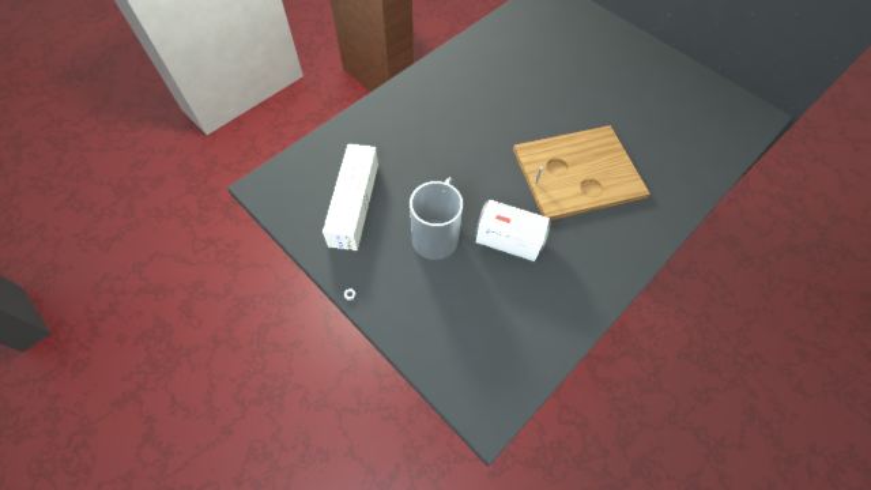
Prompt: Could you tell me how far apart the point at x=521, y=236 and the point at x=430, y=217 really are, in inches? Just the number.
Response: 6.6

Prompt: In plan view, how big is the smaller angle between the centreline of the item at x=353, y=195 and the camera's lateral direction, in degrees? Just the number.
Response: 82

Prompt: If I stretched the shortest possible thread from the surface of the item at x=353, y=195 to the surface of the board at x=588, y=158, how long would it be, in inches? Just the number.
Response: 10.2

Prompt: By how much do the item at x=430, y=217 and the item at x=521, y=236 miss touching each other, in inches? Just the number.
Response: 1.0

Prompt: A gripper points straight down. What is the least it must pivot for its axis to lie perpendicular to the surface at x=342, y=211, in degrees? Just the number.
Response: 0

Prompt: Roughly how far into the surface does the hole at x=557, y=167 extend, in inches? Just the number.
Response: 0.4

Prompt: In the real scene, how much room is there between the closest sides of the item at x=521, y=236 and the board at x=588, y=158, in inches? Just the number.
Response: 1.1

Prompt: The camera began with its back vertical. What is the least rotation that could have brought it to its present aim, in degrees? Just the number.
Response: 62

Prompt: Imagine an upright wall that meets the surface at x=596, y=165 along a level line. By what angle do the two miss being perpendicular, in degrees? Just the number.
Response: 0

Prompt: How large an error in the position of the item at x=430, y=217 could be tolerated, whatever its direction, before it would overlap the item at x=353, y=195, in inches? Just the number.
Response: 3.4

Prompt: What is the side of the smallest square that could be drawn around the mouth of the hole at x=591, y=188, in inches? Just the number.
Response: 1.7

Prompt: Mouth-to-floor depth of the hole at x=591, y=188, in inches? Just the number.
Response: 0.4

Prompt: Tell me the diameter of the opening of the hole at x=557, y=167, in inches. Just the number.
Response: 1.6

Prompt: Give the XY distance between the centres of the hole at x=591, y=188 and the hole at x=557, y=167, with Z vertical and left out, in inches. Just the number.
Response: 2.9

